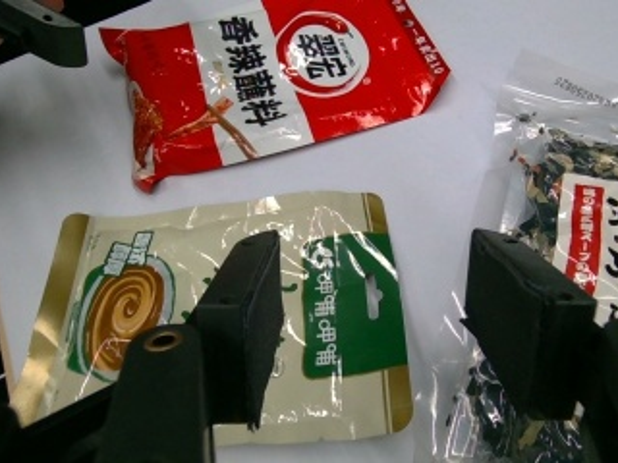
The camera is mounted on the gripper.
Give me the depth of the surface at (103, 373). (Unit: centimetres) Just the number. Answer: 19.4
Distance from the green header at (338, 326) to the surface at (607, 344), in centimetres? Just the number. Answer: 14.6
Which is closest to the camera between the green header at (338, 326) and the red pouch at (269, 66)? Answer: green header
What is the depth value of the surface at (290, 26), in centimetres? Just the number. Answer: 31.4
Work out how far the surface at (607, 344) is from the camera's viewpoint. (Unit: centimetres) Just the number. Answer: 6.2
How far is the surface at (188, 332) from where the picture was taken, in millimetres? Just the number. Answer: 70
